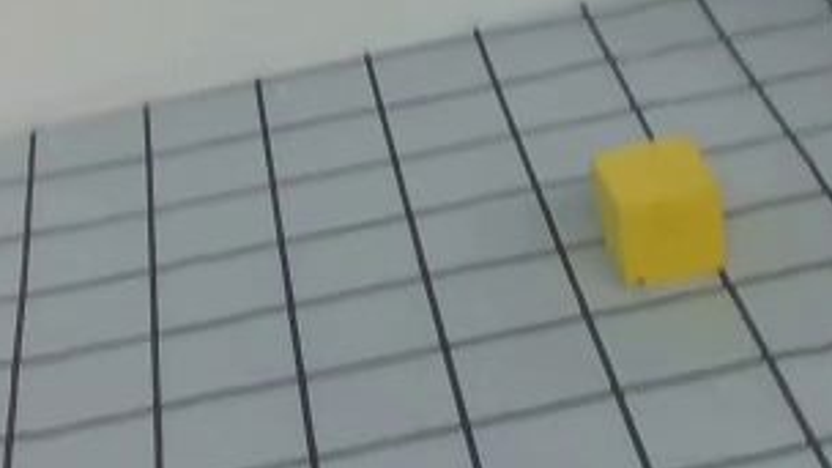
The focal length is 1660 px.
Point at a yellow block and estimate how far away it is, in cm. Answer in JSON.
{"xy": [660, 209], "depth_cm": 53.4}
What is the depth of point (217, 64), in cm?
69.8
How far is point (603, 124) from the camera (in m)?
0.641
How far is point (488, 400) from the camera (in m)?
0.517
